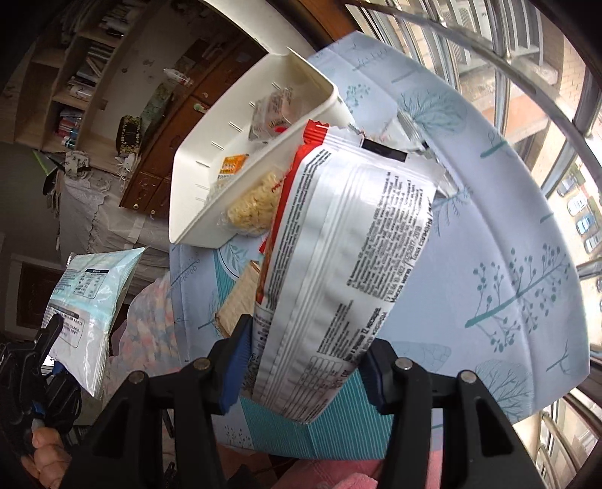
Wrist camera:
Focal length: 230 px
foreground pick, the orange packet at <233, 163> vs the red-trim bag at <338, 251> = the red-trim bag
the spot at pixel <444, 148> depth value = 19.0 centimetres
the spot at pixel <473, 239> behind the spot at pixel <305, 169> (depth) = 8.9 centimetres
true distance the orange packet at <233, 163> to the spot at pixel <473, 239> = 37.6 centimetres
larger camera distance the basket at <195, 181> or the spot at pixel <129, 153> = the spot at pixel <129, 153>
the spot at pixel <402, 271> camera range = 7.6 centimetres
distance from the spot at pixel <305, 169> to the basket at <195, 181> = 41.9 centimetres
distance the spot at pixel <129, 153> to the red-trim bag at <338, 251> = 154.7 centimetres
